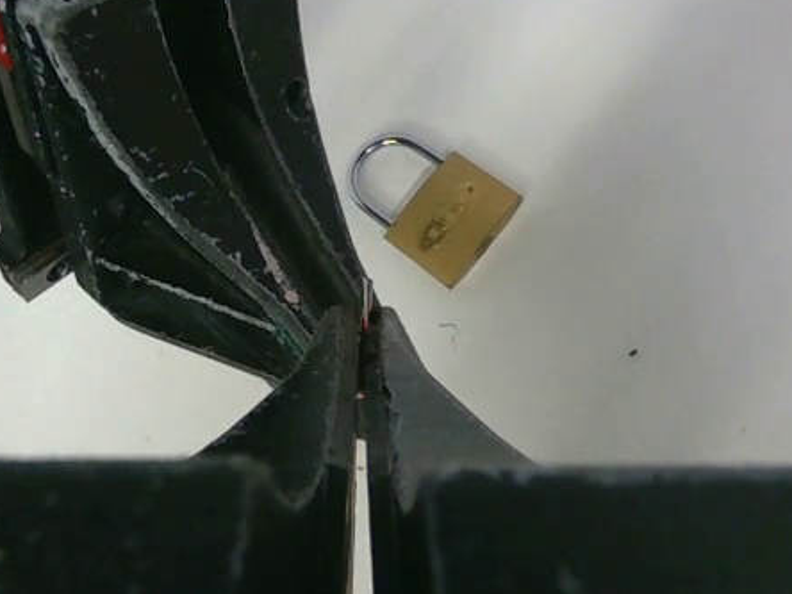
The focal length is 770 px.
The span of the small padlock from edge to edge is 65 millimeters.
